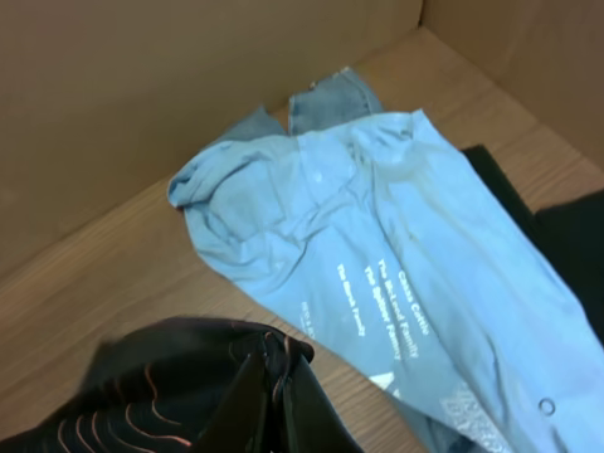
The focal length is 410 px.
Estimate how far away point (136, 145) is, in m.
0.551
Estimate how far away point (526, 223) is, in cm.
51.7
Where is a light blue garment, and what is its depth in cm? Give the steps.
Pixel: (346, 218)
Edge pixels: (363, 371), (516, 227)
Size in the image = √((516 - 363)² + (371 - 227)²) = 210 px
Physical size ≈ 26.6 cm
Distance = focal length · physical size / size in the image = 410 · 26.6 / 210 = 51.9 cm
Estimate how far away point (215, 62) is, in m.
0.515
